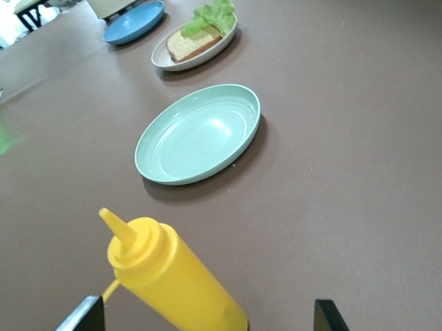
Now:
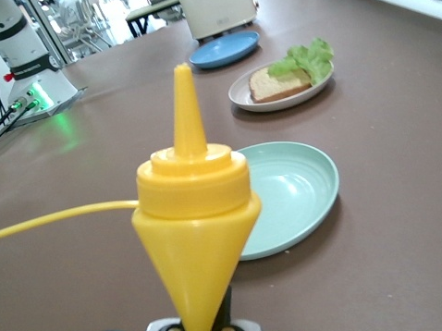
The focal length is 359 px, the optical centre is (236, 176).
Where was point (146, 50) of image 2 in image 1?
[53, 39]
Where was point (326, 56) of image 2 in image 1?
[229, 10]
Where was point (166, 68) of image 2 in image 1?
[81, 52]
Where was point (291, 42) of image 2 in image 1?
[195, 3]
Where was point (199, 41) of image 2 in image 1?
[105, 20]
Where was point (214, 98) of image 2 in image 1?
[139, 68]
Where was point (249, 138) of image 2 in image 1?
[180, 93]
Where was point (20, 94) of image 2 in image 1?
out of view
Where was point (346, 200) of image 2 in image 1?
[269, 117]
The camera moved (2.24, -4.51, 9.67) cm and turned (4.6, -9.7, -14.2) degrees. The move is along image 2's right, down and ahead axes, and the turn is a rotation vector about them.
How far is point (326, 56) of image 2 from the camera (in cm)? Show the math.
In image 1: (229, 10)
Lens distortion: small
Corrected for the turn = (229, 10) rotated by (-4.6, 9.7, 14.2) degrees = (326, 51)
Shift in y = 51 - 56 = -5 px, too small to triangulate
Depth: about 65.4 cm
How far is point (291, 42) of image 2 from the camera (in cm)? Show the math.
In image 1: (195, 3)
Lens distortion: small
Corrected for the turn = (195, 3) rotated by (-4.6, 9.7, 14.2) degrees = (295, 39)
Shift in x = 295 - 291 = 4 px, too small to triangulate
Depth: about 91.2 cm
